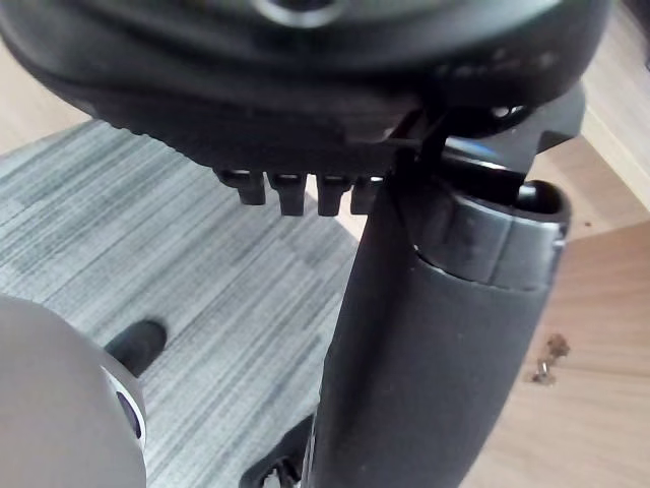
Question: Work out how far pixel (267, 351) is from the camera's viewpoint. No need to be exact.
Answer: 57 cm

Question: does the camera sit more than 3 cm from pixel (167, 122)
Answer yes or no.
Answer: Yes

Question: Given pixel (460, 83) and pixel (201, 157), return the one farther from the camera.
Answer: Pixel (201, 157)

